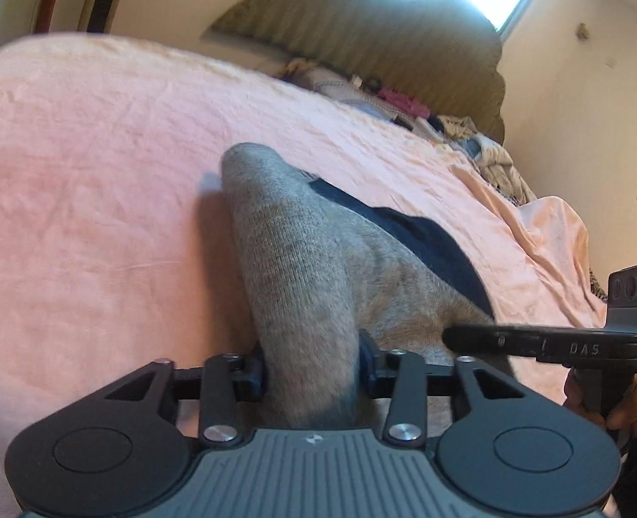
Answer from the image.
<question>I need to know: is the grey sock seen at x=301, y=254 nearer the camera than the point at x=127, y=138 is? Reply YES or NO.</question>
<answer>YES</answer>
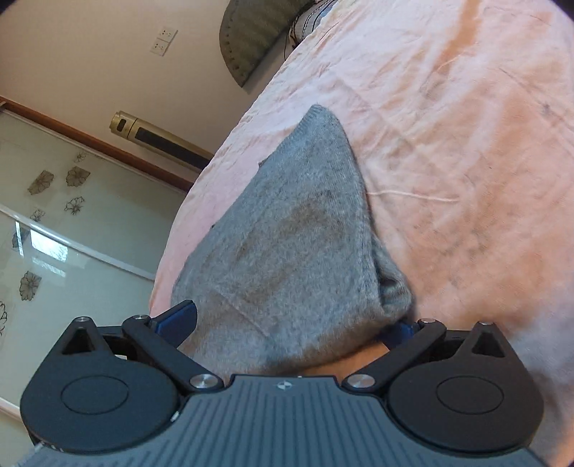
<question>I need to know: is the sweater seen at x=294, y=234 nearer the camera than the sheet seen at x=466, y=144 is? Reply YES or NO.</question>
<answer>NO</answer>
